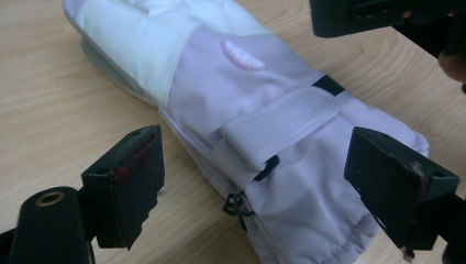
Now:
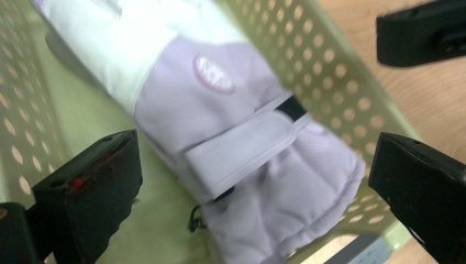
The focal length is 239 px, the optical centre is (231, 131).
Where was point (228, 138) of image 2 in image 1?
moved
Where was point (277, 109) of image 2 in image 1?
moved
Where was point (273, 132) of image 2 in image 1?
moved
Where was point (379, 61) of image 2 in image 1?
moved
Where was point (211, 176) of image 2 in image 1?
moved
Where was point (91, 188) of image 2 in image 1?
on the gripper
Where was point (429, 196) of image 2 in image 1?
on the gripper
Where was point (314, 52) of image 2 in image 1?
out of view
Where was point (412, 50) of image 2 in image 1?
moved
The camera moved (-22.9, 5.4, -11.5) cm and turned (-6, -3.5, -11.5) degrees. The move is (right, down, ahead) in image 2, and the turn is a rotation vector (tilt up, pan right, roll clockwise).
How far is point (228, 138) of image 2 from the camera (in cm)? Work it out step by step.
Match in image 1: it moved, so can't triangulate
Depth ≈ 12.8 cm
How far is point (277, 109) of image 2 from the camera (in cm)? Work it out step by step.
Match in image 1: it moved, so can't triangulate
Depth ≈ 15.2 cm
